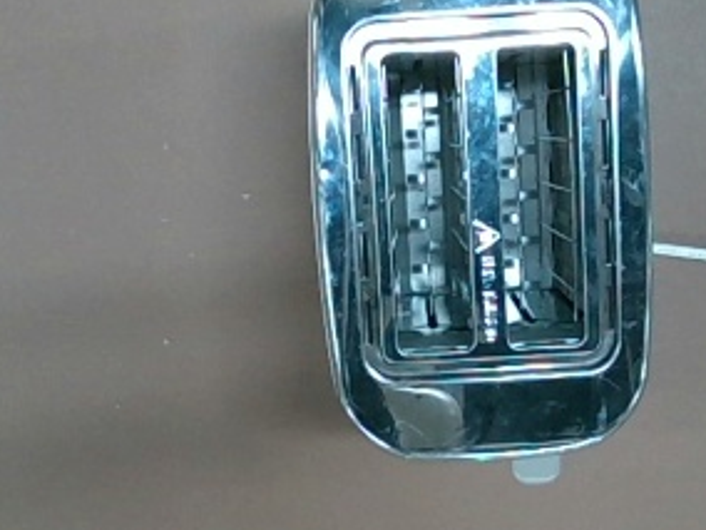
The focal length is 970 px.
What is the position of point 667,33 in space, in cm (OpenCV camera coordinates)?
(19.8, -14.6, 59.7)

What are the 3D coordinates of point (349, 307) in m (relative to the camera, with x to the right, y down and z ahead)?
(-0.001, 0.019, 0.449)

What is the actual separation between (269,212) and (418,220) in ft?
0.547

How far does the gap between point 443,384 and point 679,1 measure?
312mm

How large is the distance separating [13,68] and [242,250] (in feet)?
0.615

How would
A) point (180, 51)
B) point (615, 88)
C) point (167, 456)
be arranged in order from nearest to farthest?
point (615, 88) < point (180, 51) < point (167, 456)

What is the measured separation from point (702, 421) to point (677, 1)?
0.274 meters

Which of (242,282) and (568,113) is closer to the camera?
(568,113)

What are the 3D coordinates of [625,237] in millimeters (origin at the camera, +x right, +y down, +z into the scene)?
(126, -13, 440)

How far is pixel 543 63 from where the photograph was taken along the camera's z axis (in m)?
0.456

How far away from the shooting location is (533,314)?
50.9 cm

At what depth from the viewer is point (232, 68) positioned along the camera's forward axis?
24.27 inches

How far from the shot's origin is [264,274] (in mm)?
635

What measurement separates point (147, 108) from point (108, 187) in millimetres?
58

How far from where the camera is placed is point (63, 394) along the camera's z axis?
25.73 inches

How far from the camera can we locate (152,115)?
624 mm

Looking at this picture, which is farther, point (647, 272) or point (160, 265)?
point (160, 265)

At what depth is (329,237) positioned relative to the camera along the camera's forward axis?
0.447 metres

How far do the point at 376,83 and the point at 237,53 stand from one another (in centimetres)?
20.5

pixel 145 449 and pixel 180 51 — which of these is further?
pixel 145 449

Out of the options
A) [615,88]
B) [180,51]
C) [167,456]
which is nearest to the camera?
[615,88]

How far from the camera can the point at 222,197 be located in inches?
24.76

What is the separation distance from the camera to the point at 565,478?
64.3 centimetres
